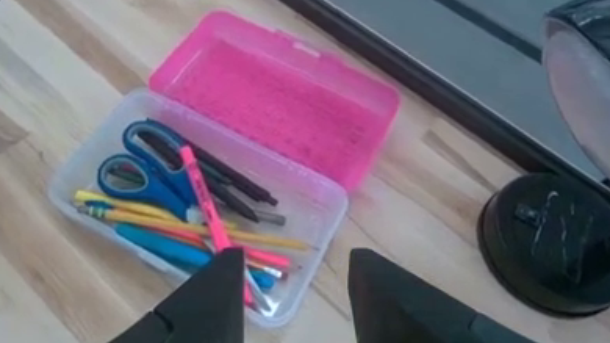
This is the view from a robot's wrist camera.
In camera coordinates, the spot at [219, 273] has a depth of 89 mm.
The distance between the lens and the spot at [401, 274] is 92 mm.
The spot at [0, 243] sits 382 mm from the camera.
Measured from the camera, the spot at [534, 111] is 1836 mm away.
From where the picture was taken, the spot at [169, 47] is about 531 mm away.
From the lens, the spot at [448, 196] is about 490 mm away.
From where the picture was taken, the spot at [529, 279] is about 431 mm away.
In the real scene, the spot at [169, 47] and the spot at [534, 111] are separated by 1601 mm, point to point.
